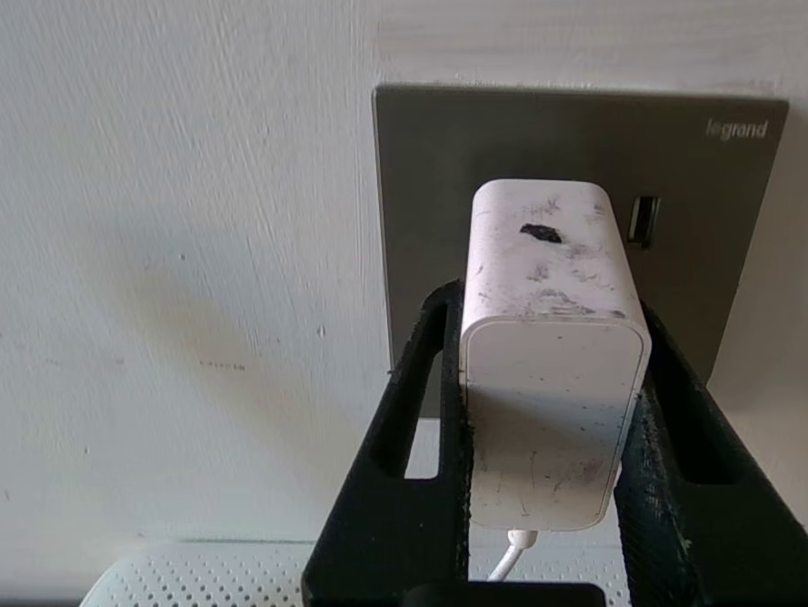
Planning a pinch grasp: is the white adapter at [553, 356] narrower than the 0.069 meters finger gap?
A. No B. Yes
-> B
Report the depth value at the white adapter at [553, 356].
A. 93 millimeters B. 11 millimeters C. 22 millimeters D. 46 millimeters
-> A
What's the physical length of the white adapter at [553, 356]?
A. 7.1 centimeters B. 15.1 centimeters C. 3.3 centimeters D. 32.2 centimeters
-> A
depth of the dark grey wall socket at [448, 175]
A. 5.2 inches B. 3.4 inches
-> A
